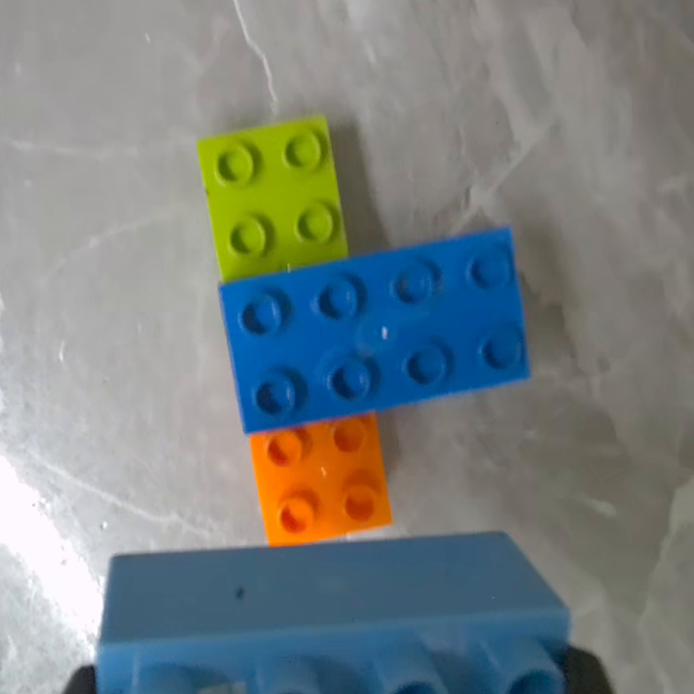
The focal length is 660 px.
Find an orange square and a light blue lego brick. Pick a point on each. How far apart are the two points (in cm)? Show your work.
Orange square: at (319, 466), depth ~ 16.3 cm
Light blue lego brick: at (326, 685), depth ~ 8.6 cm
Gap across the image ~ 1.4 cm
Depth gap = 16.3 - 8.6 = 7.7 cm
Straight-line distance = sqrt(gap across the image**2 + depth gap**2) = sqrt(1.4**2 + 7.7**2) = 7.8 cm
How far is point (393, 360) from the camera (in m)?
0.14
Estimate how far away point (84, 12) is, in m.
0.17
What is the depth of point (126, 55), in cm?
17.2
